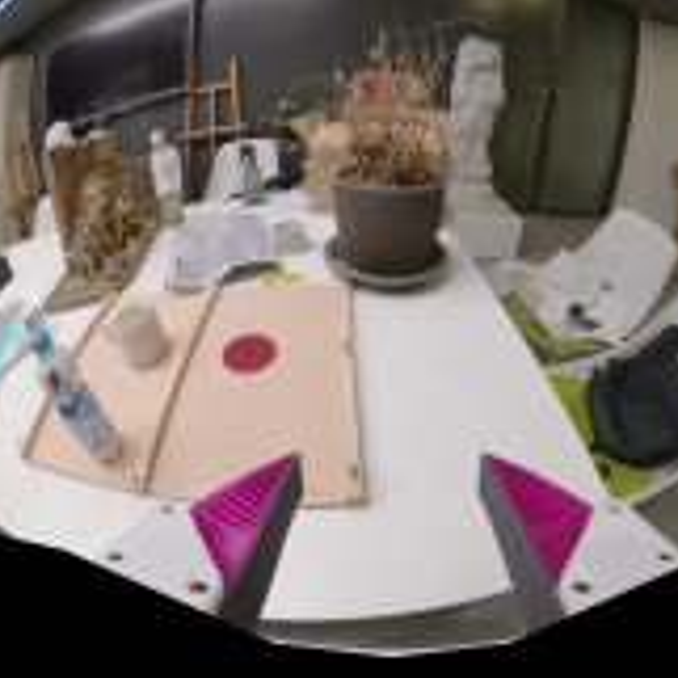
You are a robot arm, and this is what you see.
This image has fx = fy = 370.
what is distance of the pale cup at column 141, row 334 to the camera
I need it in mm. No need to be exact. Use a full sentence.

In this image, the depth of the pale cup at column 141, row 334 is roughly 534 millimetres.

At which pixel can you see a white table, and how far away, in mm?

column 427, row 381, 534 millimetres

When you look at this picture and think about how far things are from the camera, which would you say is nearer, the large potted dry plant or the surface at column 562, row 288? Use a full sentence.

Of the surface at column 562, row 288 and the large potted dry plant, the one nearer the lens is the large potted dry plant.

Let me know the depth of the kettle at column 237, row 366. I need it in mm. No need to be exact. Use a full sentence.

I can't spot any kettle.

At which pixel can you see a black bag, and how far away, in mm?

column 667, row 393, 590 millimetres

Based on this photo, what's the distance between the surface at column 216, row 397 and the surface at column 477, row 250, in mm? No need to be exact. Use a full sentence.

The distance of the surface at column 216, row 397 from the surface at column 477, row 250 is about 2136 millimetres.

